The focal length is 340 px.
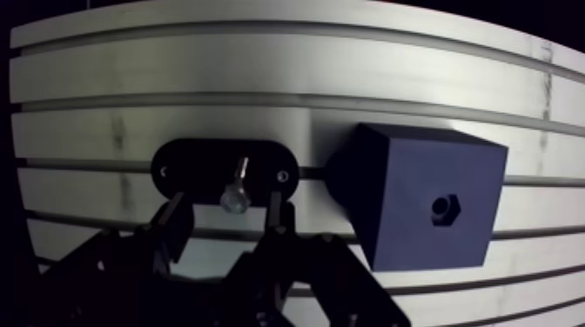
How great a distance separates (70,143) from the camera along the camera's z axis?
0.227 m

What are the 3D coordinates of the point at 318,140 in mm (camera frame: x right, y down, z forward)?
(20, -22, 227)

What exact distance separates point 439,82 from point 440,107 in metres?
0.020

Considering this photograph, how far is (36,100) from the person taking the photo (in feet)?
0.714

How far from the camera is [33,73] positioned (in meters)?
0.211

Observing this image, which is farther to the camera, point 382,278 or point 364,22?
point 382,278

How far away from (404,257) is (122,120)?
0.211m

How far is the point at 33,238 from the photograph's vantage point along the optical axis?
9.82 inches

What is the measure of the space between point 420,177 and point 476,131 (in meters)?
0.104

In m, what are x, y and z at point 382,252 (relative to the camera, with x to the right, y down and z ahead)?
(0.050, 0.043, 0.170)

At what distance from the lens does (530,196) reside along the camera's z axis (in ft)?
0.778

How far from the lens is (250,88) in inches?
8.57

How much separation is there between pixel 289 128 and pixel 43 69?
212 millimetres

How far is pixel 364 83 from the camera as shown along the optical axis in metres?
0.216

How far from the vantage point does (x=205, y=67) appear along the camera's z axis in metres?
0.214

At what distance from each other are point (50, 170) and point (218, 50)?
0.177m

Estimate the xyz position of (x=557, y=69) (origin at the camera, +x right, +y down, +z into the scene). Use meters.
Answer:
(0.238, -0.092, 0.214)

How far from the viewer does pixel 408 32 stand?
0.688ft

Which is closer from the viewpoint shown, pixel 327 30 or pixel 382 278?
pixel 327 30

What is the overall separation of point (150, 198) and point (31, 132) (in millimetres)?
130
